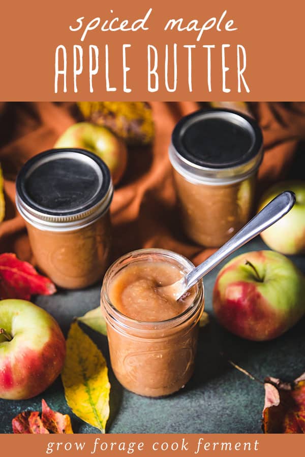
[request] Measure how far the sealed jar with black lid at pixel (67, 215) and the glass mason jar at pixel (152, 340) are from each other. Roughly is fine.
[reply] 5 in or so.
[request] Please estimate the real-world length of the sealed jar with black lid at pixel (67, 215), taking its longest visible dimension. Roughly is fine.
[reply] 4 in.
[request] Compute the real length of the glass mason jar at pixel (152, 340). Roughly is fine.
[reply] Looks like 4 in.
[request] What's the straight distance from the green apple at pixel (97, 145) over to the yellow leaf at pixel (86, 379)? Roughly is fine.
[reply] Estimated: 9 in.
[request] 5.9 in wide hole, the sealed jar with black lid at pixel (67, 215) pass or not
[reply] yes
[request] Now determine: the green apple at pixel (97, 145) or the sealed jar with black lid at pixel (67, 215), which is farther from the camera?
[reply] It's the green apple.
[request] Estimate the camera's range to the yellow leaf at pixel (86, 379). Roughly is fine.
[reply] 28 in from the camera.
